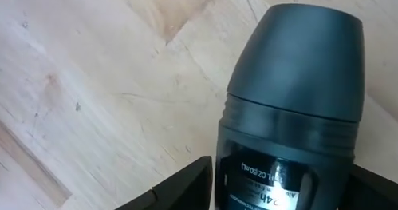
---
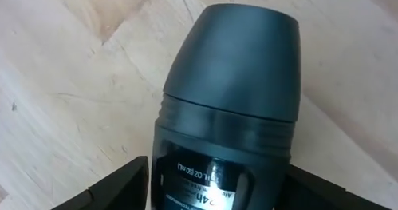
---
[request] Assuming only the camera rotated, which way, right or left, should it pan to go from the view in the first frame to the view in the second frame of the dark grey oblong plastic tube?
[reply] right
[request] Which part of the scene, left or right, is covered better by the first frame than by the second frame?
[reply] left
